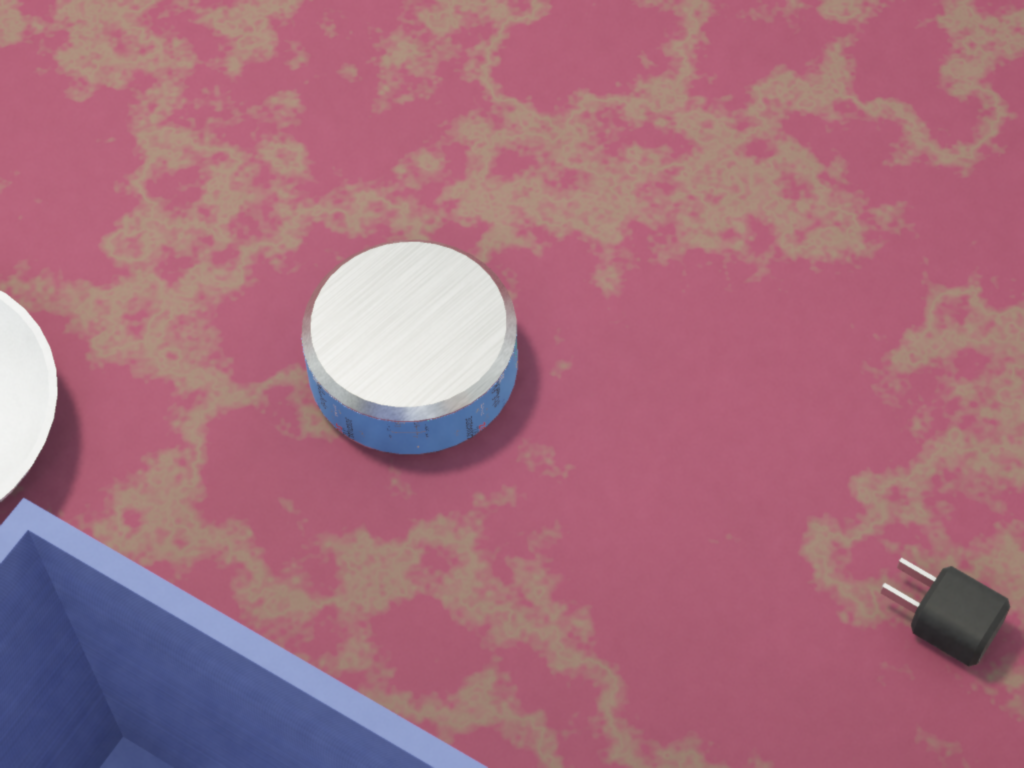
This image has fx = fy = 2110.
How far is the spot at (331, 658) to the charger seen at (953, 612)? Answer in centimeters.
23.2 cm
how far away is the spot at (735, 687) from the can seen at (410, 346)
Answer in centimeters.
18.1 cm
Tell me the distance from the camera to the spot at (253, 437). Answer in centimeters.
84.3 cm
Along the viewing direction, how far away is the can seen at (410, 346)? Answer in centimeters.
82.3 cm
Could you estimate how far the charger seen at (953, 612) is from the camera? Answer in centimeters.
77.5 cm
Tell me the distance from the camera to the spot at (101, 740). Answer in centimeters.
75.8 cm
200 cm — is the spot at (735, 687) closer than that to the camera? Yes or no?
yes
What depth would a depth sensor at the camera report for the spot at (819, 381)? Answer in centimeters.
85.3 cm
